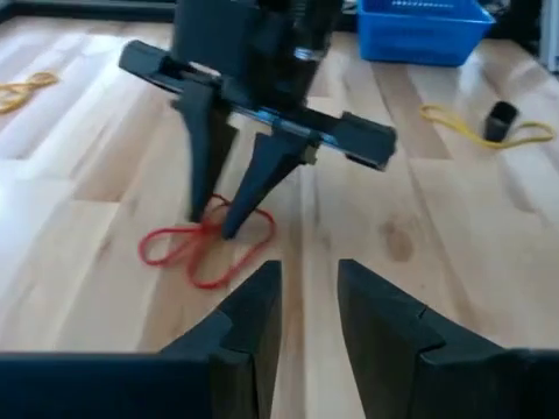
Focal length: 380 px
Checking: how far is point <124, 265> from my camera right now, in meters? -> About 0.232 m
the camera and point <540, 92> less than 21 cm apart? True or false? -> False
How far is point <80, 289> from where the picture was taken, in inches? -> About 8.6 in
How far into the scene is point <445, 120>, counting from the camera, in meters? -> About 0.372 m
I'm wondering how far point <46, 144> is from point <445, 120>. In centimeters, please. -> About 36.8 cm
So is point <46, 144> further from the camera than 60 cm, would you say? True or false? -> False
